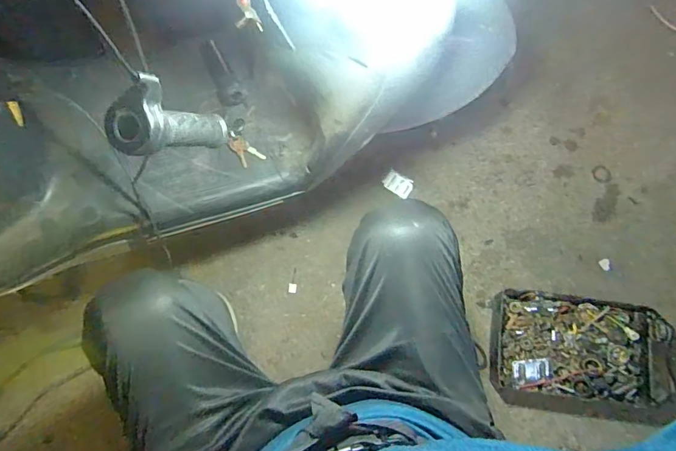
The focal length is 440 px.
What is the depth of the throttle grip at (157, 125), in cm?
42.0
